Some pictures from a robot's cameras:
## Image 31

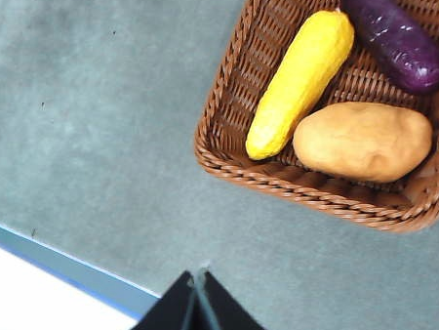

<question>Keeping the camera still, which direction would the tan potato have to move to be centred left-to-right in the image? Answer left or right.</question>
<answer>Left</answer>
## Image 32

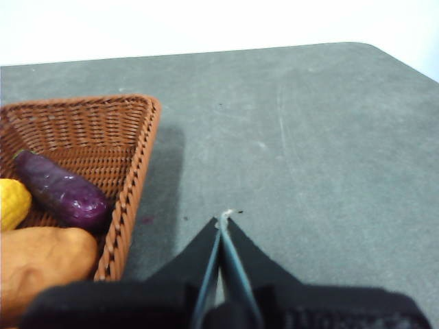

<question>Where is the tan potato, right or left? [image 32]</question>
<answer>Left</answer>
